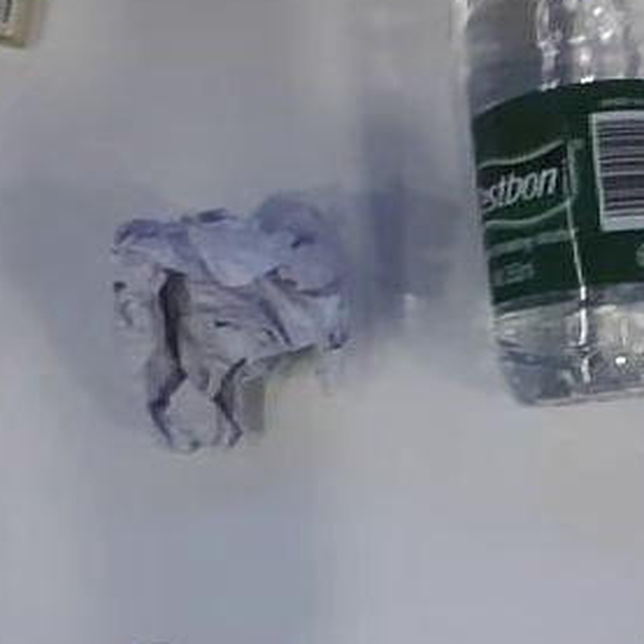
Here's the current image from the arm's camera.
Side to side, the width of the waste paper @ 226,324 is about 60 mm.
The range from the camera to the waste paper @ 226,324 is 304 mm.
